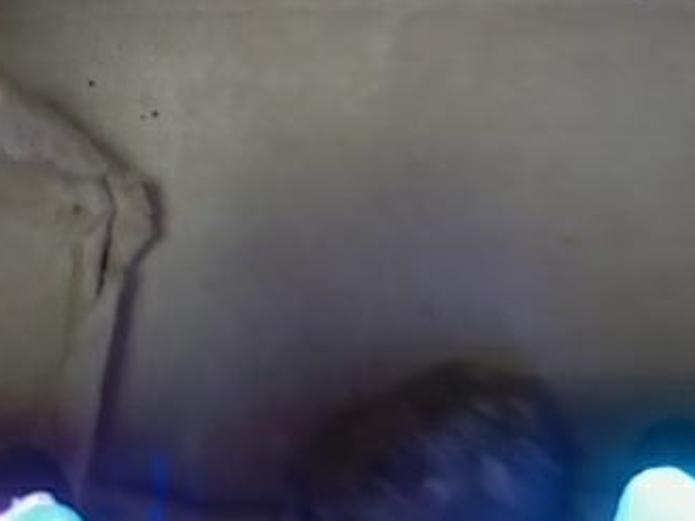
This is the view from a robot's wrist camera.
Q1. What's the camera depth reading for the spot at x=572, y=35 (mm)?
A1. Roughly 79mm

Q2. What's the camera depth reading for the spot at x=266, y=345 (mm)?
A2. Roughly 84mm

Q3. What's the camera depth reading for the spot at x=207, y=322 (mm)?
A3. Roughly 83mm

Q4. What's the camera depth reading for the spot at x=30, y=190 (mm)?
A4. Roughly 76mm

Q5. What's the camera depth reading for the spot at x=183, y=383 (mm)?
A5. Roughly 84mm

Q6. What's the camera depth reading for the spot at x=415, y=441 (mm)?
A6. Roughly 79mm

